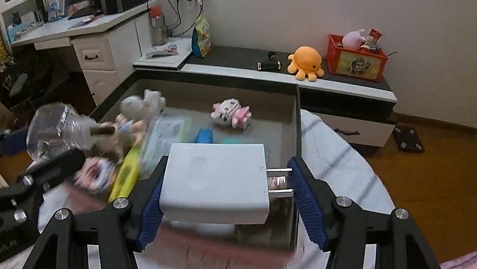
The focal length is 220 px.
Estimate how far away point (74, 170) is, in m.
0.108
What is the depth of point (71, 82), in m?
1.893
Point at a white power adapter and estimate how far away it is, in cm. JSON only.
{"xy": [214, 181], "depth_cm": 9.5}
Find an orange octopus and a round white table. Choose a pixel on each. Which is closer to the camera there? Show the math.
Orange octopus: at (307, 63), depth ~ 99.5 cm
Round white table: at (350, 171), depth ~ 24.3 cm
Depths: 24.3 < 99.5
Closer to the camera: round white table
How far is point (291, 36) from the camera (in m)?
1.219
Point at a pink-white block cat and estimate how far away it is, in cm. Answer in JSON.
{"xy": [231, 114], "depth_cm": 30.5}
